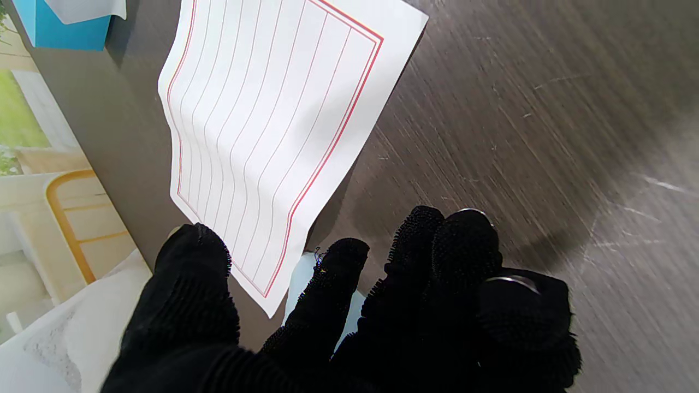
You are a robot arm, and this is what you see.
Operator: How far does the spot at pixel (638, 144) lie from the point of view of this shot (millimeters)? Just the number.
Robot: 96
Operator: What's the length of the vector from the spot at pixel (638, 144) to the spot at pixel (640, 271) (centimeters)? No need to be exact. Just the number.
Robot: 5
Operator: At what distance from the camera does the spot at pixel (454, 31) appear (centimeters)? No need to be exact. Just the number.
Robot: 12
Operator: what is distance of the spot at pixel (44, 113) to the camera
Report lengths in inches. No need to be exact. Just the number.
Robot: 18
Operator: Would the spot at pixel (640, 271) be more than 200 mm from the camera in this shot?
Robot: Nope
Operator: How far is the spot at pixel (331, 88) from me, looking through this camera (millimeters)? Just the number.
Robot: 158
